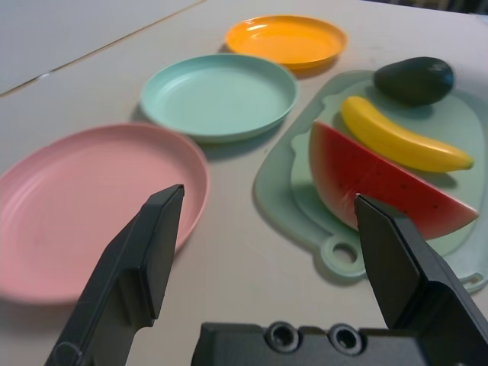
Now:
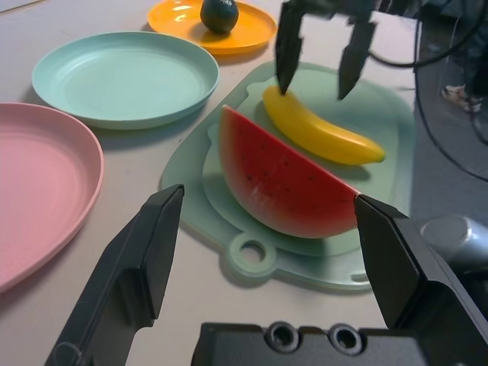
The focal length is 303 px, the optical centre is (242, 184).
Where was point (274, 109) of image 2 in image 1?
[354, 120]
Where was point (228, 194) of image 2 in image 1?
[316, 200]
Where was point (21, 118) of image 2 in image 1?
[136, 135]
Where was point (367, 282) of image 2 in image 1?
[462, 288]
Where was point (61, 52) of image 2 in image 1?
[160, 77]
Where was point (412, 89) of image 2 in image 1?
out of view
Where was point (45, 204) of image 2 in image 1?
hidden
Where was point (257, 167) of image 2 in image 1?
[348, 175]
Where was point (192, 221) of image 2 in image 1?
[285, 224]
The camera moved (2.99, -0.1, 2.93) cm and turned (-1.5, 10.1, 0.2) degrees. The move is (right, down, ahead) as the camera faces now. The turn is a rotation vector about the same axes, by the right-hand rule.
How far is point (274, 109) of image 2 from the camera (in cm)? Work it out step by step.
Match in image 1: (354, 120)
Lens distortion: small
With the camera's turn undone = (354, 120) rotated by (1.5, -10.1, -0.2) degrees = (297, 115)
Disparity in x = 297 − 274 = 23 px
Pixels from centre = 297 − 242 = 55 px
Depth = (focal length × move right − pixels from centre × move ahead) ÷ disparity = (303 × 2.99 − 55 × 2.93) ÷ 23 = (905.97 − 161.15) ÷ 23 = 744.82 ÷ 23 = 32.4 cm
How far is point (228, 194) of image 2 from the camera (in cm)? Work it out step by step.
Match in image 1: (316, 200)
Lens distortion: small
With the camera's turn undone = (316, 200) rotated by (1.5, -10.1, -0.2) degrees = (261, 192)
Disparity in x = 261 − 228 = 33 px
Pixels from centre = 261 − 242 = 19 px
Depth = (focal length × move right − pixels from centre × move ahead) ÷ disparity = (303 × 2.99 − 19 × 2.93) ÷ 33 = (905.97 − 55.67) ÷ 33 = 850.3 ÷ 33 = 25.8 cm
